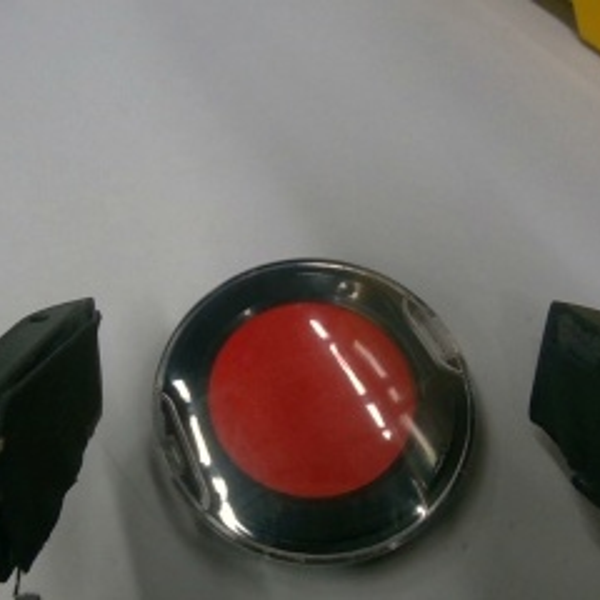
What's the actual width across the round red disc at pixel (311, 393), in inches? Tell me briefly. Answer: Close to 1.6in.
